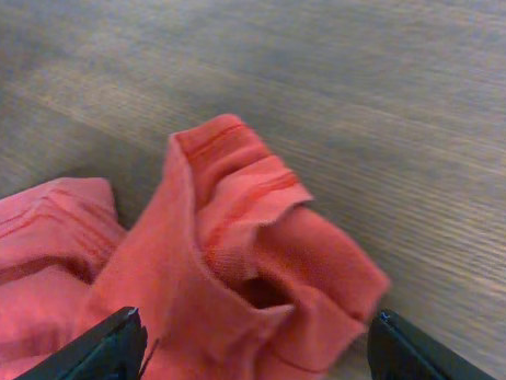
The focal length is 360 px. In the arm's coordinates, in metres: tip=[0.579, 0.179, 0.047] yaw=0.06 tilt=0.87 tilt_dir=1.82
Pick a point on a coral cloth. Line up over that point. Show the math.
Coral cloth: at (254, 288)
Where the gripper would land: (273, 332)
Gap right in the picture ≈ -0.007 m
Gap up in the picture ≈ 0.015 m
Picture right, in the arm's axes = (cos(yaw), sin(yaw)) = (cos(0.06), sin(0.06)) = (0.998, 0.060)
Picture up, in the arm's axes = (-sin(yaw), cos(yaw)) = (-0.060, 0.998)
Move = gap right × picture right + gap up × picture up = -0.007 × (0.998, 0.060) + 0.015 × (-0.060, 0.998) = (-0.008, 0.015) m
Goal = tip + move = (0.579, 0.179) + (-0.008, 0.015) = (0.571, 0.194) m
Distance to move = √((-0.008)² + 0.015²) = 0.017 m
Lined up before moving (within 0.02 m)? 0.017 < 0.02, so yes
